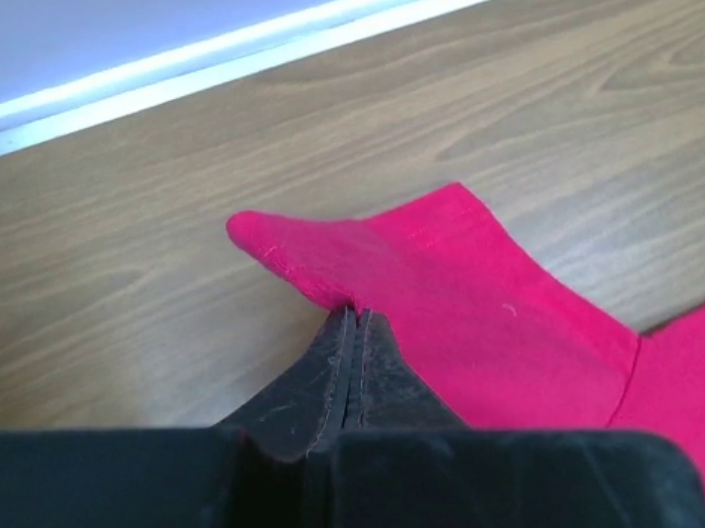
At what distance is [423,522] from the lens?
0.031 meters

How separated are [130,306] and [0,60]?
11.1cm

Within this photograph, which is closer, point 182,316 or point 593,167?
point 182,316

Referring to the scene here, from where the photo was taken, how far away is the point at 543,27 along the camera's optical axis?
0.992 ft

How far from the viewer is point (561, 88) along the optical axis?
0.298 metres

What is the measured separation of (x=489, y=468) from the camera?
0.105ft

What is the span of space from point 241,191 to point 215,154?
2.2cm

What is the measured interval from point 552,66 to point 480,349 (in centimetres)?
15.4

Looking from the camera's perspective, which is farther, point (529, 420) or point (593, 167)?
point (593, 167)

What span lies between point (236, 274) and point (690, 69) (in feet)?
0.864

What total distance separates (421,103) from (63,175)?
170 mm

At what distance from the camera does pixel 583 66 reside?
30.1cm

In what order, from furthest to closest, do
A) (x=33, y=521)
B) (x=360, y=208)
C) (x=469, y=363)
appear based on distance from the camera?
(x=360, y=208), (x=469, y=363), (x=33, y=521)

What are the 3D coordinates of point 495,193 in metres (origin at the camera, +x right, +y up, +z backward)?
(0.070, 0.035, -0.286)

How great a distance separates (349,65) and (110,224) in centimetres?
13.5

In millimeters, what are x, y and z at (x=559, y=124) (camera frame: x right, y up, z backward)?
(106, 72, -295)

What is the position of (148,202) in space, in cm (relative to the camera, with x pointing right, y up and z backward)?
(-9.2, 2.8, -27.0)

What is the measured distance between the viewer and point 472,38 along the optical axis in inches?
11.72

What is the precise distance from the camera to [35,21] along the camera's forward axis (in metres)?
0.223

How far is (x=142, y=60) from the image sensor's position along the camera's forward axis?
10.89 inches

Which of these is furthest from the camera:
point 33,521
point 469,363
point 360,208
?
point 360,208

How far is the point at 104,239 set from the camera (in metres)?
0.266

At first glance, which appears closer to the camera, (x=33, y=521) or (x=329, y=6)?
(x=33, y=521)
